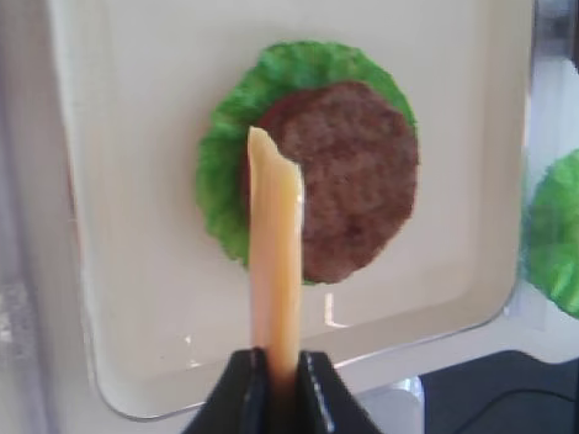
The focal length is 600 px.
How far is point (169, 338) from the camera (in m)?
0.307
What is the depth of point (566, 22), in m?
0.351
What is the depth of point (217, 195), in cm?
27.7
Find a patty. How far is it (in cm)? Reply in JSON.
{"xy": [352, 143], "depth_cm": 27.9}
